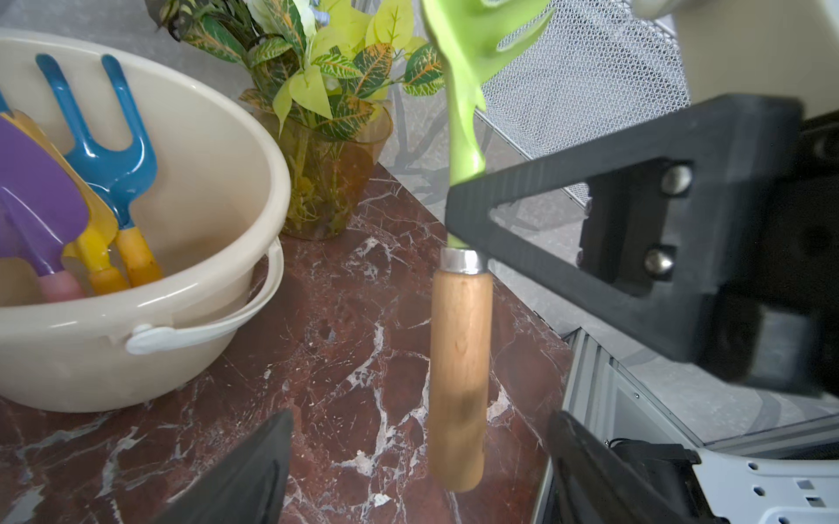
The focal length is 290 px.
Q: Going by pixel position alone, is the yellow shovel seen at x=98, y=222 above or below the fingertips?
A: The yellow shovel seen at x=98, y=222 appears above the fingertips in the picture.
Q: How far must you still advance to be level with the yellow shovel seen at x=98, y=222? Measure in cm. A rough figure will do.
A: 14 cm in the pointing direction.
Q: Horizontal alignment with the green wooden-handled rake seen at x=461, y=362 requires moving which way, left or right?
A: My answer: right.
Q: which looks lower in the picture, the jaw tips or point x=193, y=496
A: In the picture, point x=193, y=496 appears lower than the jaw tips.
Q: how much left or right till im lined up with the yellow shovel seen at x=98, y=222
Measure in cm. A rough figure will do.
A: It's 23 cm to the left.
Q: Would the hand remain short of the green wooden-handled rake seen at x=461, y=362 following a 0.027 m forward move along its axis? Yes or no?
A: No.
